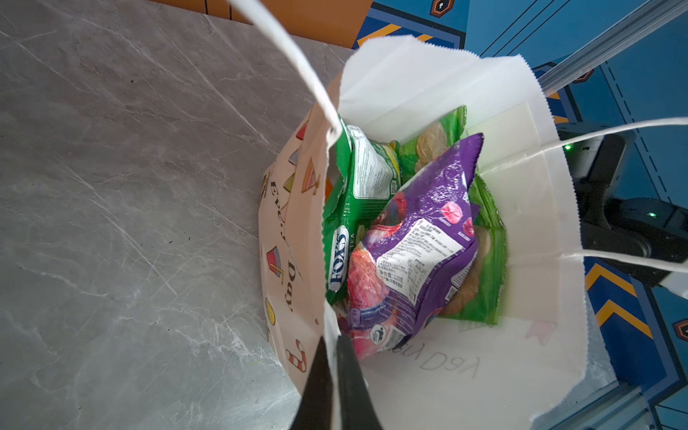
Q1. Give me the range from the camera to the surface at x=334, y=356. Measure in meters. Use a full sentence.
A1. In camera coordinates, the surface at x=334, y=356 has a depth of 0.081 m.

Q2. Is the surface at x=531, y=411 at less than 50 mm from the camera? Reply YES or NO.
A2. NO

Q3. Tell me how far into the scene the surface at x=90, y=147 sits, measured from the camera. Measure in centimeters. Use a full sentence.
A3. Relative to the camera, the surface at x=90, y=147 sits at a depth of 29.4 cm.

